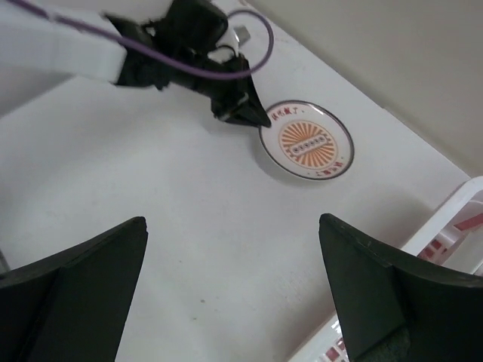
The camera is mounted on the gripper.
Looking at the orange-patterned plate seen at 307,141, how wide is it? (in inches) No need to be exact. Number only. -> 6
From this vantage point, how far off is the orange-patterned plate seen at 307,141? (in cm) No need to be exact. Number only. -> 55
